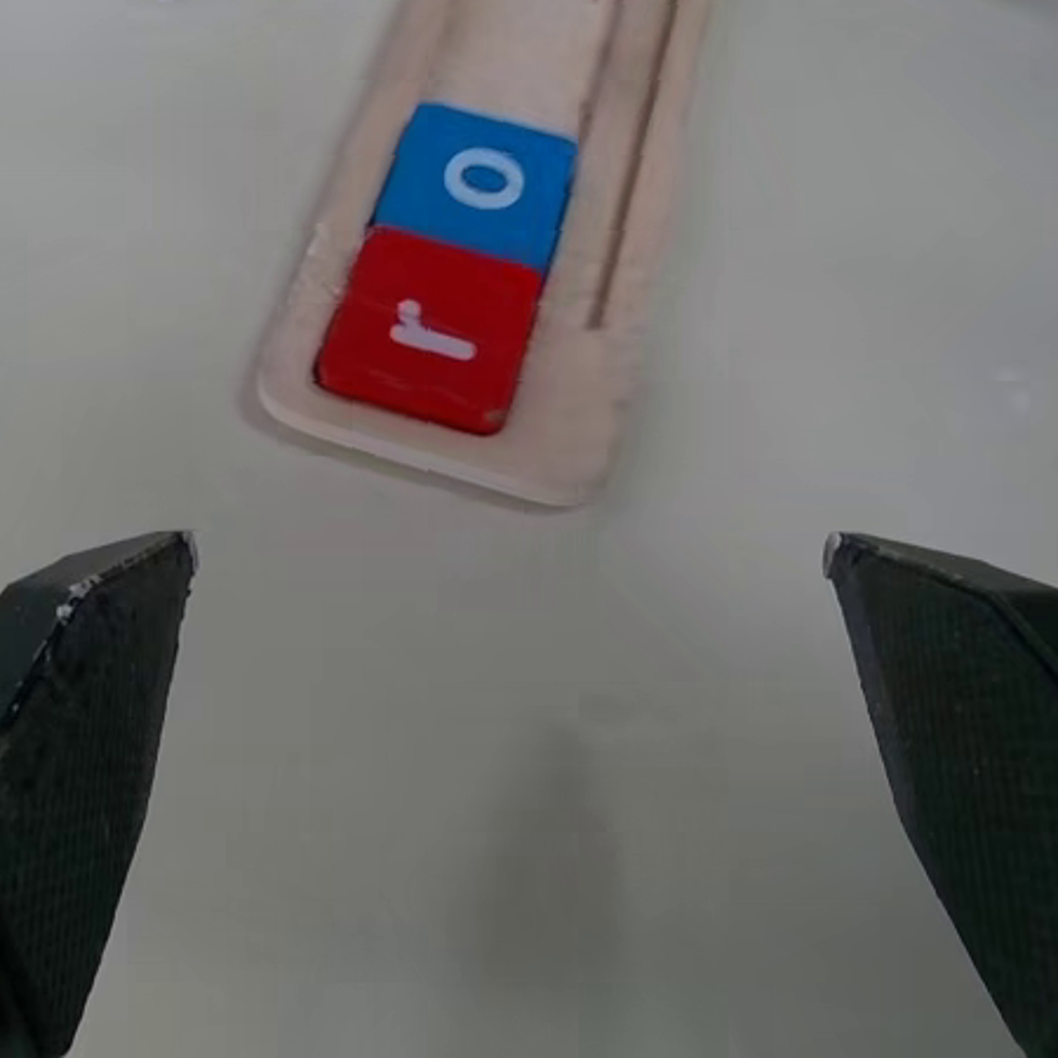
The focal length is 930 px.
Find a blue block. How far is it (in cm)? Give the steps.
Location: (478, 182)
Edge pixels: (395, 158), (562, 207)
Size in pixels = sqrt((562 - 395)**2 + (207 - 158)**2) = 174 px
Actual size ~ 3.1 cm
Depth = focal length * actual size / size in pixels = 930 * 3.1 / 174 = 16.6 cm
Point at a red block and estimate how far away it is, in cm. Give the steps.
Location: (431, 330)
Edge pixels: (341, 305), (522, 356)
Size in pixels = sqrt((522 - 341)**2 + (356 - 305)**2) = 188 px
Actual size ~ 3.1 cm
Depth = focal length * actual size / size in pixels = 930 * 3.1 / 188 = 15.3 cm
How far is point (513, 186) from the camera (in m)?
0.165
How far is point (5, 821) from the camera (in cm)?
6.1
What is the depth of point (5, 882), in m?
0.061
